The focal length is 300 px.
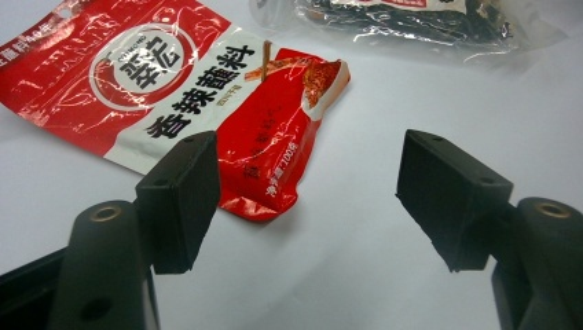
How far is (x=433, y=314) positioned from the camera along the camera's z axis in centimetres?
14.5

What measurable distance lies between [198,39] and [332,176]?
0.160 metres

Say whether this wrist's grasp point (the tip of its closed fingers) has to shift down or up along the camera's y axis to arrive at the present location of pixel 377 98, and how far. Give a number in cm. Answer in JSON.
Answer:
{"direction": "up", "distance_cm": 4.7}

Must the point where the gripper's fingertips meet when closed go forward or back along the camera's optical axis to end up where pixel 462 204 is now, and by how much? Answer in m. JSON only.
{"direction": "back", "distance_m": 0.032}

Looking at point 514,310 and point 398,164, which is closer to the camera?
point 514,310

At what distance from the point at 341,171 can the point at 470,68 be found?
0.166m

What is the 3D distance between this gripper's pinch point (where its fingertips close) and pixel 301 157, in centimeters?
7.6

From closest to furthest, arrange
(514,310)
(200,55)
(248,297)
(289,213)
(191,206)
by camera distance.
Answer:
(514,310) < (191,206) < (248,297) < (289,213) < (200,55)

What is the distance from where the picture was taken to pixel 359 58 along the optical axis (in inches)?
10.19

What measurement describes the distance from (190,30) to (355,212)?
195 mm

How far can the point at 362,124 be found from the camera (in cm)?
21.3

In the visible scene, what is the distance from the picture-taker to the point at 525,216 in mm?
67

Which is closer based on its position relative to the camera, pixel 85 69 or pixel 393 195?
pixel 393 195

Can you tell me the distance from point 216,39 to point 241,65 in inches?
1.49

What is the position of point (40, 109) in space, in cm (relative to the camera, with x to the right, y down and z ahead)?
(-16.3, -3.6, 19.2)

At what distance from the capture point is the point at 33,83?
19.5cm

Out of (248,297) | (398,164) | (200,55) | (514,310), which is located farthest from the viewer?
(200,55)

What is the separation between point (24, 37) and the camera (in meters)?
0.201

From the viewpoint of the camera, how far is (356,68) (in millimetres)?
251

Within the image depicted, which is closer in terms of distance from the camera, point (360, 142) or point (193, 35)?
point (360, 142)

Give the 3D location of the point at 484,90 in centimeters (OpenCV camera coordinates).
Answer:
(15.9, -6.2, 24.3)

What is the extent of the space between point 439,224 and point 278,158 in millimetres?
100

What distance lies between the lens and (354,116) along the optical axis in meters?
0.218

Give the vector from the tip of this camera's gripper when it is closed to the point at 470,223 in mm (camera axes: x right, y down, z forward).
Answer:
(41, 19, -32)

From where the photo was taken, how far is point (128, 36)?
0.226 metres

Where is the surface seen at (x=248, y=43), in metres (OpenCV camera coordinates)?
(-0.036, -0.100, 0.244)

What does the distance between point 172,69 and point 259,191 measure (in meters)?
0.129
